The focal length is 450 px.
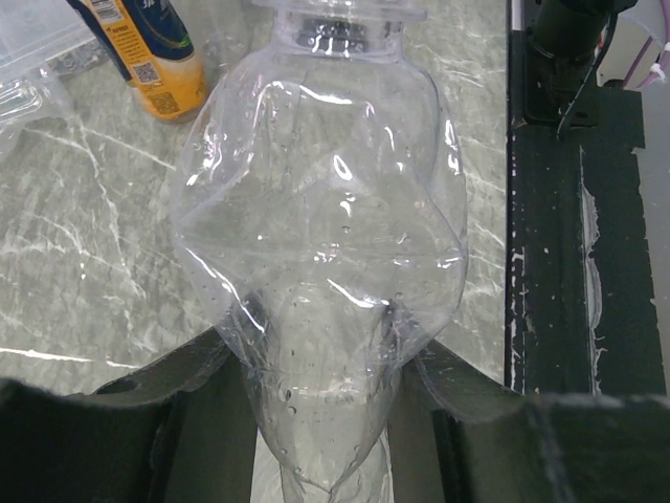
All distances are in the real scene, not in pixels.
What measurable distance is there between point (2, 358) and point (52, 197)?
0.148 m

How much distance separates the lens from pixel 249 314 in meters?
0.084

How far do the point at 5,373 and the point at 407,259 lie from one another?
0.412 metres

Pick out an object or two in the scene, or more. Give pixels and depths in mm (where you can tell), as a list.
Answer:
- crumpled clear bottle (325,241)
- orange bottle (147,53): 368 mm

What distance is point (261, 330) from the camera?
8.4 cm

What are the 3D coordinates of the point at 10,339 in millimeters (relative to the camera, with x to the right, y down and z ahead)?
(-270, 73, 380)

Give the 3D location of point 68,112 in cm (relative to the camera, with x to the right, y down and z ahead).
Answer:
(-26.9, -14.0, 46.2)

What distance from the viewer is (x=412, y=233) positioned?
8.4 centimetres

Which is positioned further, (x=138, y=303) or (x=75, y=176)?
(x=75, y=176)

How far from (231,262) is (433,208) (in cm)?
3.9

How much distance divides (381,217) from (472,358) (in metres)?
0.304

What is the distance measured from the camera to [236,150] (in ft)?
0.273

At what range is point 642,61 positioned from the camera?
0.447 m

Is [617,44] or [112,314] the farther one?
[617,44]

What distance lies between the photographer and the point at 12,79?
1.441 ft

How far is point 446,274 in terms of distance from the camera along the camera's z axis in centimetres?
8.8

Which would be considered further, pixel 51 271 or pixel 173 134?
pixel 173 134

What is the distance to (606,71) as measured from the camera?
1.471 feet
